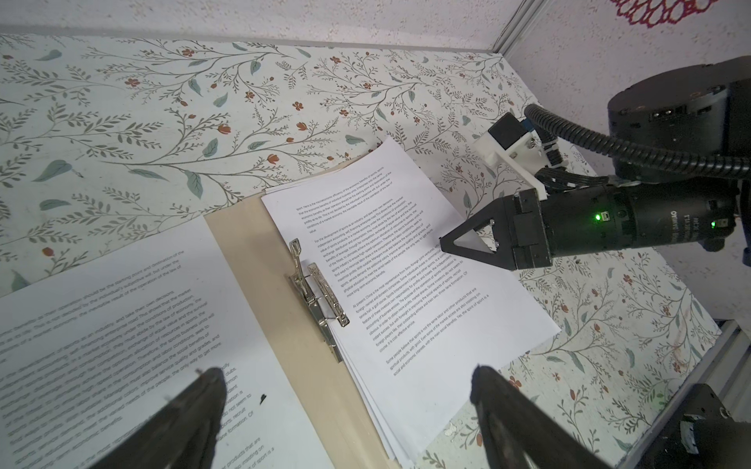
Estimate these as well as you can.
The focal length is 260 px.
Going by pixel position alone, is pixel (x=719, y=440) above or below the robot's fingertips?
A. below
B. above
A.

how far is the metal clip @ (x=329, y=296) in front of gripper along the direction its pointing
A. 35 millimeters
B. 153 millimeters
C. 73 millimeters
B.

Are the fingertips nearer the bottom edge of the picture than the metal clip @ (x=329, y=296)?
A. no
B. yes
B.

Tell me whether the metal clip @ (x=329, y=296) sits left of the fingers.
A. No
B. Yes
B.

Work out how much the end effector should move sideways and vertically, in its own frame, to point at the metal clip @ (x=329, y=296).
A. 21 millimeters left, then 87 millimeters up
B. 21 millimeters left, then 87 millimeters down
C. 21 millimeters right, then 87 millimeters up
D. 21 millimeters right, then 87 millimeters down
B.

